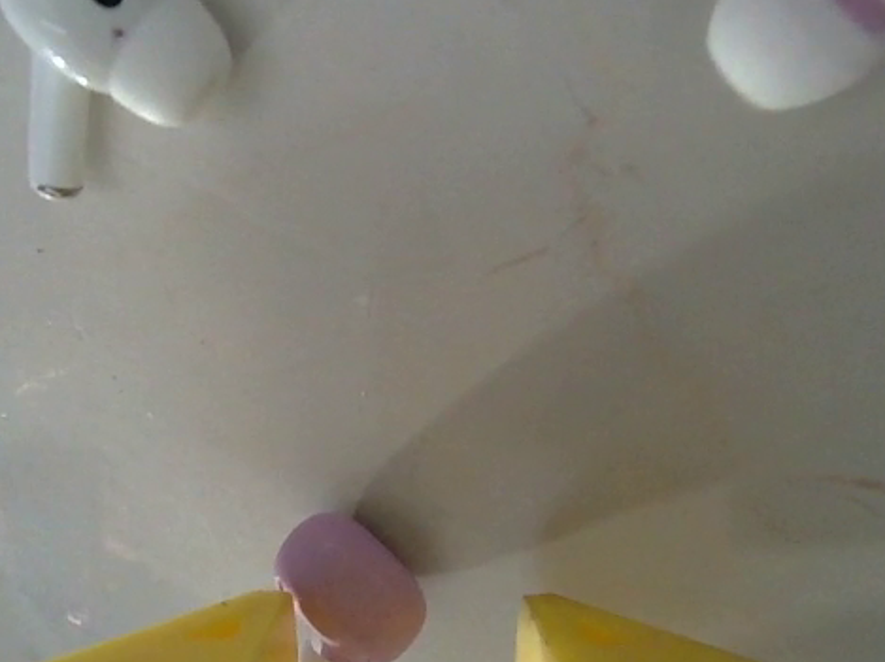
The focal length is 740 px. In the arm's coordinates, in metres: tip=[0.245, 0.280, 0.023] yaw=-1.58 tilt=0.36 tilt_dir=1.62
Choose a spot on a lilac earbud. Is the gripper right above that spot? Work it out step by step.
Lilac earbud: at (348, 602)
Going straight down, the gripper lands at: (409, 620)
Offset right in the picture ≈ -0.008 m
Offset up in the picture ≈ 0.003 m
Picture right, in the arm's axes = (cos(yaw), sin(yaw)) = (cos(-1.58), sin(-1.58)) = (-0.009, -1.000)
Picture up, in the arm's axes = (-sin(yaw), cos(yaw)) = (1.000, -0.009)
Move = offset right × picture right + offset up × picture up = -0.008 × (-0.009, -1.000) + 0.003 × (1.000, -0.009) = (0.003, 0.008) m
Goal = tip + move = (0.245, 0.280) + (0.003, 0.008) = (0.248, 0.288) m
Distance to move = √(0.003² + 0.008²) = 0.009 m
Lined up (within 0.02 m)? 0.009 < 0.02, so yes
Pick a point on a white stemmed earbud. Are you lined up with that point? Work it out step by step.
White stemmed earbud: at (100, 33)
Going straight down, the gripper lands at: (409, 620)
Offset right in the picture ≈ -0.030 m
Offset up in the picture ≈ 0.069 m
Picture right, in the arm's axes = (cos(yaw), sin(yaw)) = (cos(-1.58), sin(-1.58)) = (-0.009, -1.000)
Picture up, in the arm's axes = (-sin(yaw), cos(yaw)) = (1.000, -0.009)
Move = offset right × picture right + offset up × picture up = -0.030 × (-0.009, -1.000) + 0.069 × (1.000, -0.009) = (0.069, 0.029) m
Goal = tip + move = (0.245, 0.280) + (0.069, 0.029) = (0.314, 0.309) m
Distance to move = √(0.069² + 0.029²) = 0.075 m
Lined up (within 0.02 m)? 0.075 ≥ 0.02, so no
